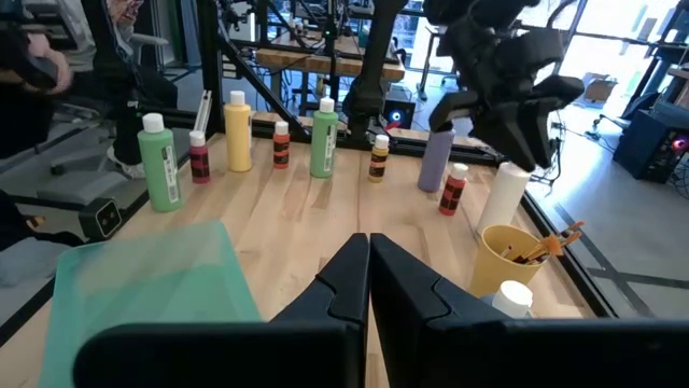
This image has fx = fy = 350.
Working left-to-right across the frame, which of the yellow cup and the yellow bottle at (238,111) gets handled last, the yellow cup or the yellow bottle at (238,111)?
the yellow cup
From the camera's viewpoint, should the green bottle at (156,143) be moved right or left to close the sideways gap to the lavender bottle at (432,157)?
right
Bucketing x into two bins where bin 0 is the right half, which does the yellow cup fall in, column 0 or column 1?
column 0
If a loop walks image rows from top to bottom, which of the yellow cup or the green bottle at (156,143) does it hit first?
the green bottle
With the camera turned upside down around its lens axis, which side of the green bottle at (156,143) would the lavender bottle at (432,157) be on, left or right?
left
